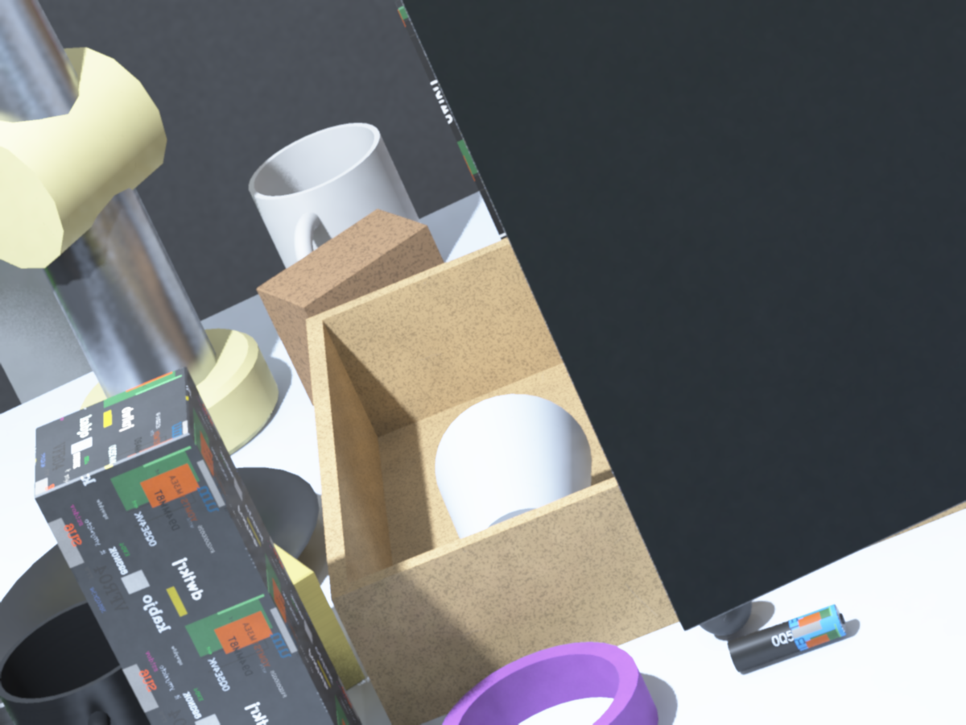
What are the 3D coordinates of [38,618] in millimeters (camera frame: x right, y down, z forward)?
(-222, 127, 2161)

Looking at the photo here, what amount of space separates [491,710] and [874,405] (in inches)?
14.08

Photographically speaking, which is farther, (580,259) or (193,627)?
(193,627)

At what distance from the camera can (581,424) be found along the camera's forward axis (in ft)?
6.990

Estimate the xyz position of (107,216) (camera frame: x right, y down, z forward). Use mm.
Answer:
(-193, -75, 2224)

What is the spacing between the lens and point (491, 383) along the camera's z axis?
2.200 metres

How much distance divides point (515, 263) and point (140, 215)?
0.207 metres

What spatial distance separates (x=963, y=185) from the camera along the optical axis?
157.7 cm

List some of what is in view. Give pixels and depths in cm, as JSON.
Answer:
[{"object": "battery", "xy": [786, 638], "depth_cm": 186.3}]

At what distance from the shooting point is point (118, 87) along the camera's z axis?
2224mm

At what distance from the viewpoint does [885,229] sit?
157.7 centimetres

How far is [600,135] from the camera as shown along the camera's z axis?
5.062 ft

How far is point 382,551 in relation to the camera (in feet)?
6.782

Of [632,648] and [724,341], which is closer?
[724,341]

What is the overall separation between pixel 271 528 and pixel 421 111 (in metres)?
2.313

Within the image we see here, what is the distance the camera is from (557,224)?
1553 millimetres

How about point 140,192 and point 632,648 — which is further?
point 140,192

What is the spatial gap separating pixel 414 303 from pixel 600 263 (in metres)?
0.621
